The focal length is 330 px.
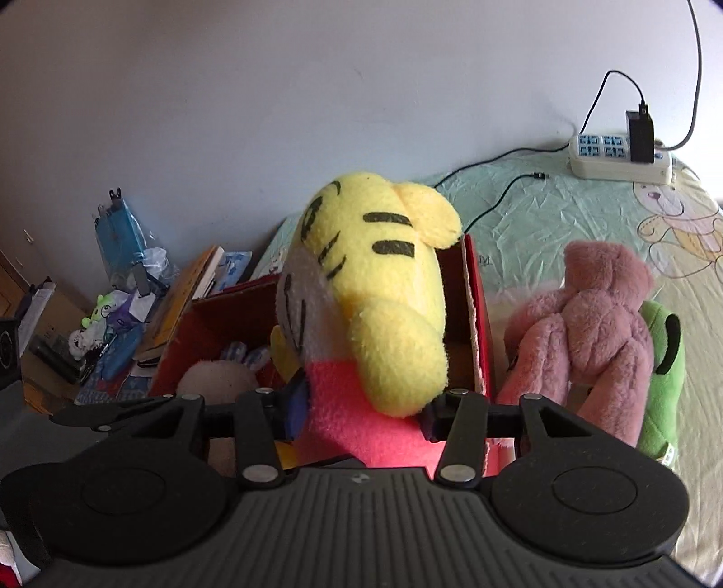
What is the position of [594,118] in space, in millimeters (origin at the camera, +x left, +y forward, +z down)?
(-392, 410, -295)

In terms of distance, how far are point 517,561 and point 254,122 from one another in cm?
67.7

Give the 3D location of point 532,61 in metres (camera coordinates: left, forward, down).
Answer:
(-0.263, 0.380, -0.358)

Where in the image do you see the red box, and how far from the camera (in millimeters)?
[475,317], 177 millimeters

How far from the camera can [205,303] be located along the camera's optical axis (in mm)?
338

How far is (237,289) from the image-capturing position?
31.7 centimetres

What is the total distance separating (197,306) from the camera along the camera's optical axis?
34.3 cm

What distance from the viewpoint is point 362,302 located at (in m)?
0.109

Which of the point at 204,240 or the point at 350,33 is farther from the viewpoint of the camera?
the point at 204,240

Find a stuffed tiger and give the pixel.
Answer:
[375,317]

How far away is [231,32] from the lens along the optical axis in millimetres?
421

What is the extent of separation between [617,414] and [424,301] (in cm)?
12.0

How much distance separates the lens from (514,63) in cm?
39.2

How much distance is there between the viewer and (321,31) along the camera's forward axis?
414 mm

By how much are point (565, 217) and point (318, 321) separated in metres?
0.386

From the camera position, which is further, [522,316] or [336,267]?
[522,316]

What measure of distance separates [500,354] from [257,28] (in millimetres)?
595

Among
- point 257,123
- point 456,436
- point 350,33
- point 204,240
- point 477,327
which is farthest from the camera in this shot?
point 204,240

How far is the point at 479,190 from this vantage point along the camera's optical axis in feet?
1.587
